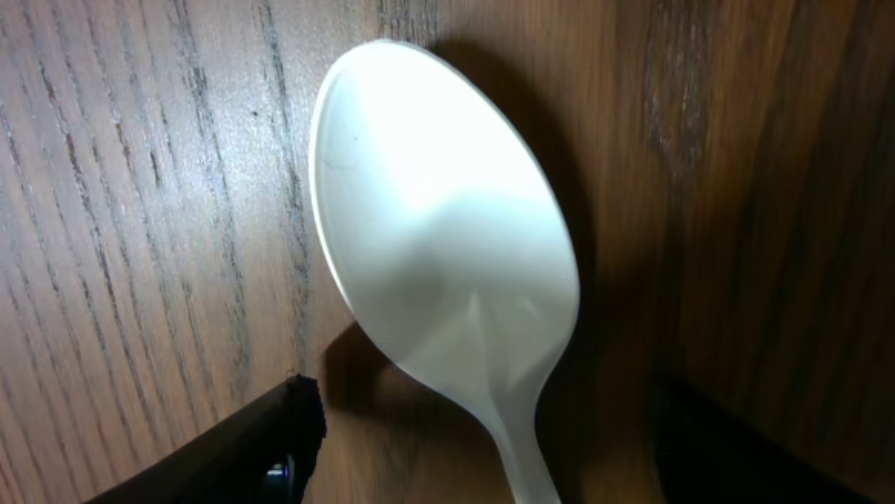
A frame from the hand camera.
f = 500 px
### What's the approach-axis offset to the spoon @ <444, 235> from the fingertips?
0.2 in

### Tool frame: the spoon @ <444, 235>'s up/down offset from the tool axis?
1.3 in up

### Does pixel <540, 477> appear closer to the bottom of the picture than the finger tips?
yes

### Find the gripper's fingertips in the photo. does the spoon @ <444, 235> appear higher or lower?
higher

